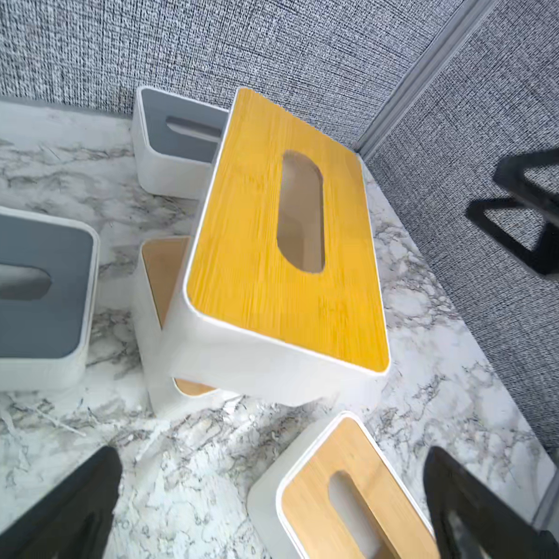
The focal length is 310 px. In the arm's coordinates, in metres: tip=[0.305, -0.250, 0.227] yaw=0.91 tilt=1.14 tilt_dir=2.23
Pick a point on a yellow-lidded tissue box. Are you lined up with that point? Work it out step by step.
Yellow-lidded tissue box: pixel (258, 242)
Spot straight below the gripper: (139, 497)
Offset right in the picture ≈ 0.008 m
Offset up in the picture ≈ 0.107 m
Picture right, in the arm's axes = (cos(yaw), sin(yaw)) = (cos(0.91), sin(0.91)) = (0.614, 0.790)
Picture up, in the arm's axes = (-sin(yaw), cos(yaw)) = (-0.790, 0.614)
Move = offset right × picture right + offset up × picture up = 0.008 × (0.614, 0.790) + 0.107 × (-0.790, 0.614) = (-0.080, 0.072) m
New position = tip + move = (0.305, -0.250) + (-0.080, 0.072) = (0.225, -0.178) m
Length of the move = √((-0.080)² + 0.072²) = 0.108 m
Lined up (within 0.02 m)? 0.108 ≥ 0.02, so no
